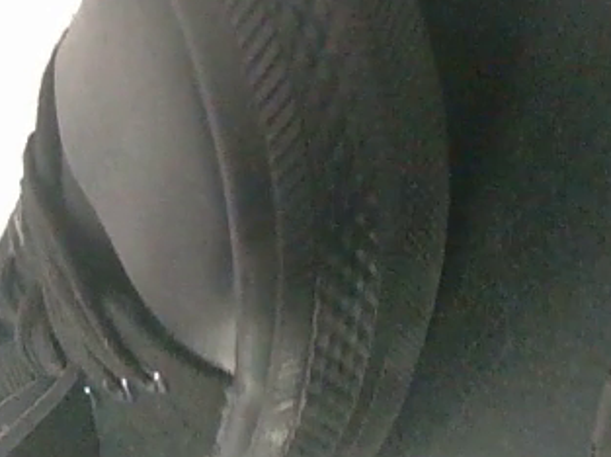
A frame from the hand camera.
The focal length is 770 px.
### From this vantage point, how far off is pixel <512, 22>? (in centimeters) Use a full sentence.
The camera is separated from pixel <512, 22> by 10.5 cm.

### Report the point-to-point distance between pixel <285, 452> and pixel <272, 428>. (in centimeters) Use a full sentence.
Pixel <272, 428> lies at a distance from pixel <285, 452> of about 0.6 cm.

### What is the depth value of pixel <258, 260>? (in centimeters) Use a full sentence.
The estimated depth of pixel <258, 260> from the camera is 9.0 cm.

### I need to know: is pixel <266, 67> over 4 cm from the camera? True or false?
True.

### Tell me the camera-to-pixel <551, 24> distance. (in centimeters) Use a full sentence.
The distance from the camera to pixel <551, 24> is 10.0 cm.

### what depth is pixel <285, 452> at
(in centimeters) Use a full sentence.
The estimated depth of pixel <285, 452> from the camera is 10.7 cm.

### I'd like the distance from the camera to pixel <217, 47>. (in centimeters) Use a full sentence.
The camera sees pixel <217, 47> at a depth of 8.8 cm.

